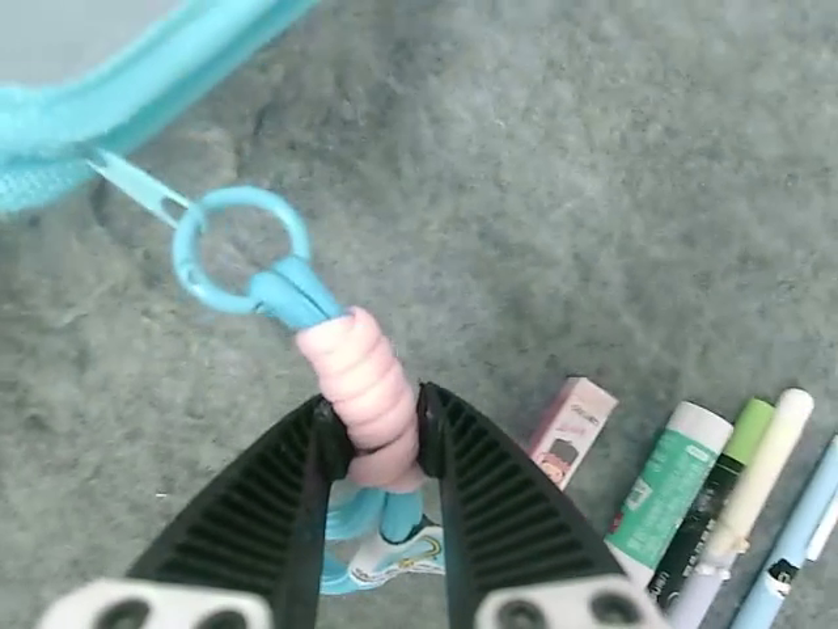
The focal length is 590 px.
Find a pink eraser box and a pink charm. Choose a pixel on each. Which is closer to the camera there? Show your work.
Pink eraser box: at (570, 426), depth ≈ 20.9 cm
Pink charm: at (360, 374), depth ≈ 11.9 cm
Depths: 11.9 < 20.9
Answer: pink charm
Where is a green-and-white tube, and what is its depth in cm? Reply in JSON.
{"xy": [661, 492], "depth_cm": 21.3}
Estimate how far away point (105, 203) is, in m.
0.19
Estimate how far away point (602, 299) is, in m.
0.23
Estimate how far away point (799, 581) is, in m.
0.25
